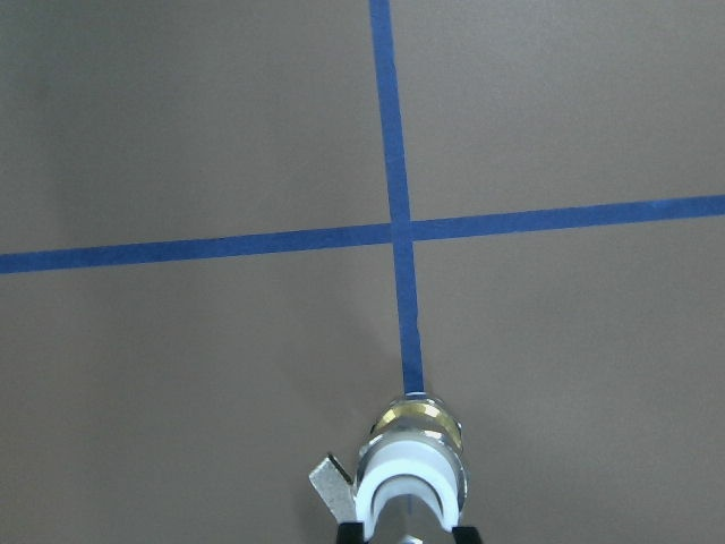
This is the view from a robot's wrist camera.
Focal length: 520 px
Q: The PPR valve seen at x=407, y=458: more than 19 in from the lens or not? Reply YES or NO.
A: NO
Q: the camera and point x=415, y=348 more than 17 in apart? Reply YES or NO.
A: NO
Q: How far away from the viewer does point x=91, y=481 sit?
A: 10.6 in
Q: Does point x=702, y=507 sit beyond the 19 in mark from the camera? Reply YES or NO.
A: NO
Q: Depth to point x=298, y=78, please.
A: 10.2 in
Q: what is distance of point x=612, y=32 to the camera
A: 9.9 in
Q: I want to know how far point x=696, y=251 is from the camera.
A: 10.0 in
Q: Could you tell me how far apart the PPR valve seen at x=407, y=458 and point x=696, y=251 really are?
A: 7.0 in
